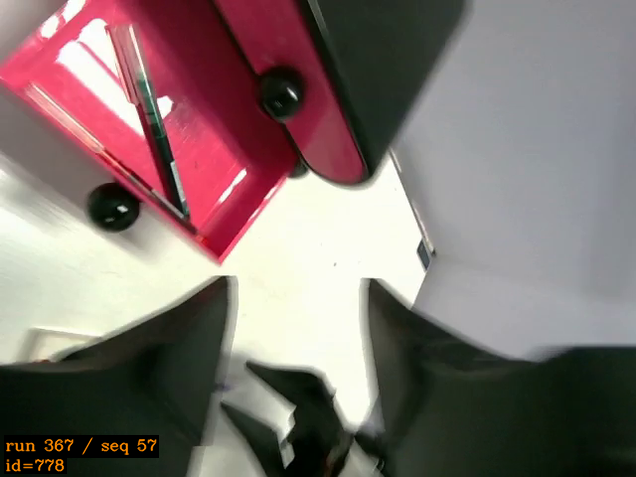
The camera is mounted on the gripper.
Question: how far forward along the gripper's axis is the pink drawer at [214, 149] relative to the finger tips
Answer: 159 mm.

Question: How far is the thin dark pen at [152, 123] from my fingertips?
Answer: 170 mm.

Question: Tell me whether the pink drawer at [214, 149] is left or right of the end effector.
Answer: Left.

